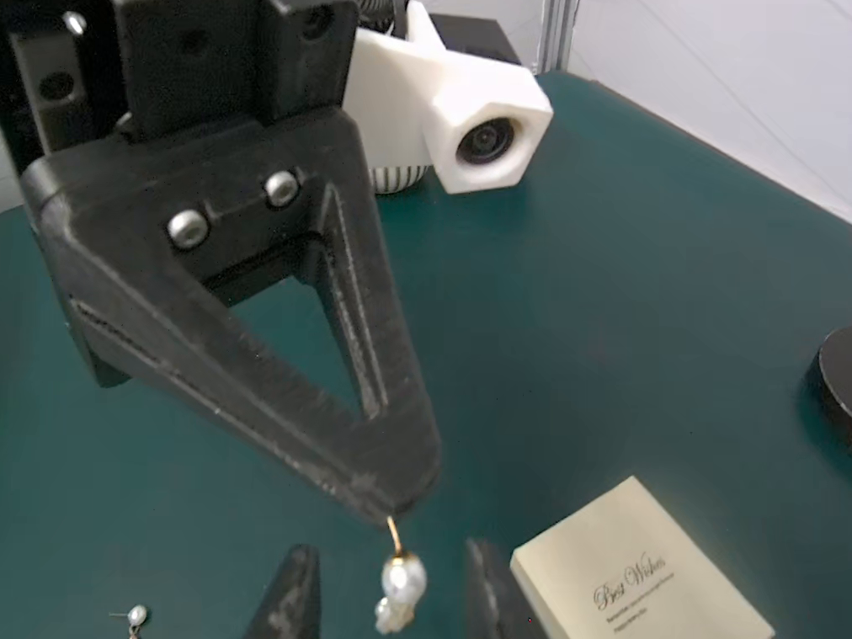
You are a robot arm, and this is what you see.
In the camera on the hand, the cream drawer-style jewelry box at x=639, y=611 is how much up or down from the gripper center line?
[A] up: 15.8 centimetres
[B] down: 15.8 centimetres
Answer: [B] down: 15.8 centimetres
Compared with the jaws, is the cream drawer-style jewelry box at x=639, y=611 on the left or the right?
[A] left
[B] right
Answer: [B] right
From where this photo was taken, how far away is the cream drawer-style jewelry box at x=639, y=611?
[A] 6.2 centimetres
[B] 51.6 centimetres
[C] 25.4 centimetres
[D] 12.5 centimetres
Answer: [C] 25.4 centimetres
